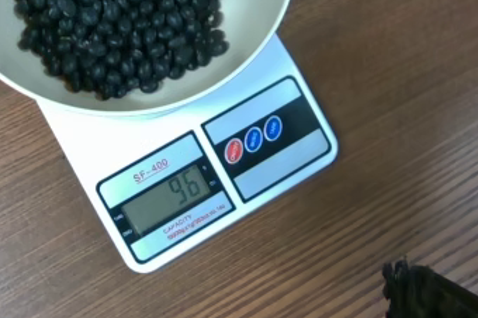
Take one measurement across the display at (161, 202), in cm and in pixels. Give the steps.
Real size ~ 5.1 cm
Opposite edges: (130, 220), (203, 178)
Size in pixels = sqrt((203 - 130)**2 + (220 - 178)**2) = 84 px
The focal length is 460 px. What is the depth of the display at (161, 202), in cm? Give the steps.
Distance = focal length * real size / size in pixels = 460 * 5.1 / 84 = 27.9 cm
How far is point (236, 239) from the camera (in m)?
0.294
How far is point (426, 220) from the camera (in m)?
0.306
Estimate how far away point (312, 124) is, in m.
0.290
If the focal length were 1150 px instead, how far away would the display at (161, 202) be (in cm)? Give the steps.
Distance = focal length * real size / size in pixels = 1150 * 5.1 / 84 = 69.8 cm
